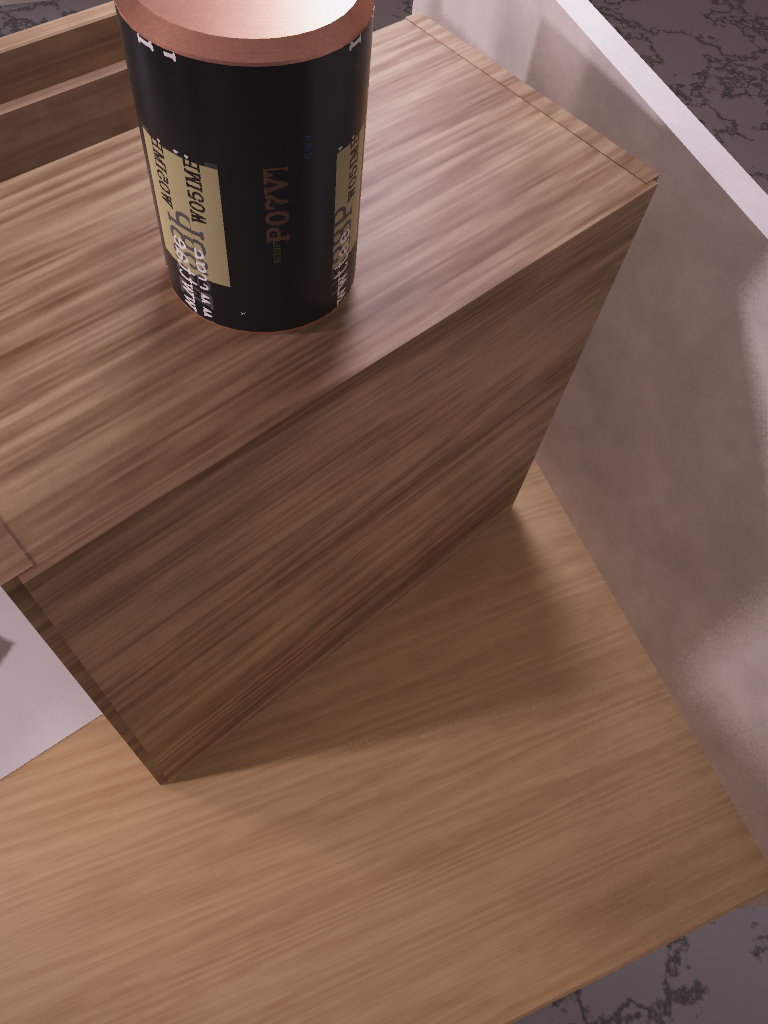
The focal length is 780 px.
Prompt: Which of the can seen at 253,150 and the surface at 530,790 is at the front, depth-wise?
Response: the can seen at 253,150

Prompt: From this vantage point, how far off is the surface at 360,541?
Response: about 16.8 inches

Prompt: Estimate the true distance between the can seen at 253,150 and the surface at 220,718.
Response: about 13.6 inches

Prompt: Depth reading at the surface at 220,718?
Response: about 18.7 inches

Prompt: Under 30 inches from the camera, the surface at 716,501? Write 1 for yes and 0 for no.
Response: 1

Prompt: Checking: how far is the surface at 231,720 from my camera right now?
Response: about 19.5 inches

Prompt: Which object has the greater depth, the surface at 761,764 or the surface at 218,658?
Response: the surface at 761,764

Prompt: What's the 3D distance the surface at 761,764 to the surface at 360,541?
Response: about 11.5 inches

